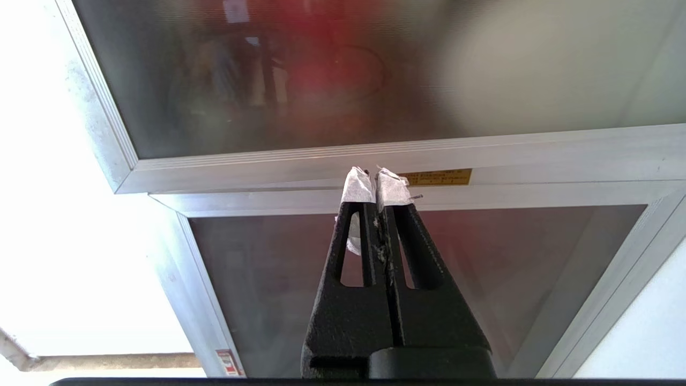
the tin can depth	Not visible.
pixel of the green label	Not found.
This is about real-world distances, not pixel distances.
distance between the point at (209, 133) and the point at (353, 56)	16 cm.
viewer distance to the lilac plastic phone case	No lilac plastic phone case in this image.
